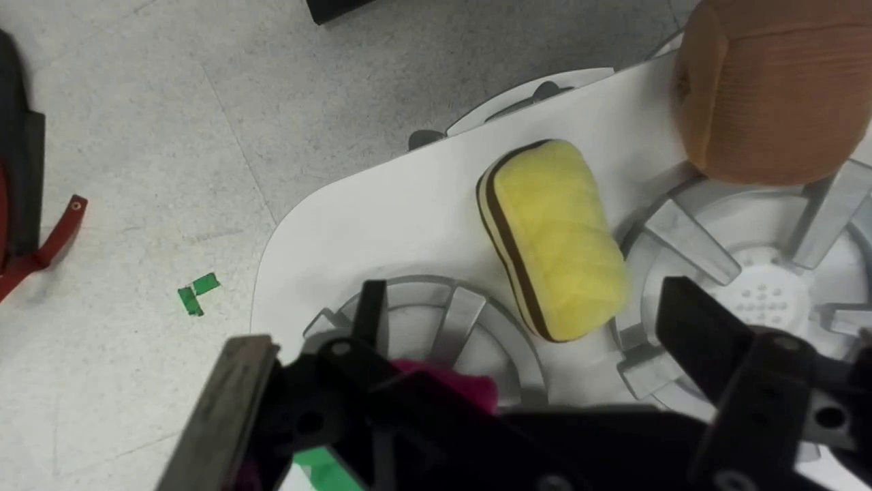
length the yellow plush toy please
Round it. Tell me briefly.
That's around 8 cm.
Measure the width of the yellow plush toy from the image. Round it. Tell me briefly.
Around 5 cm across.
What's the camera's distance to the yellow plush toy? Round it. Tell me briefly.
21 cm, roughly.
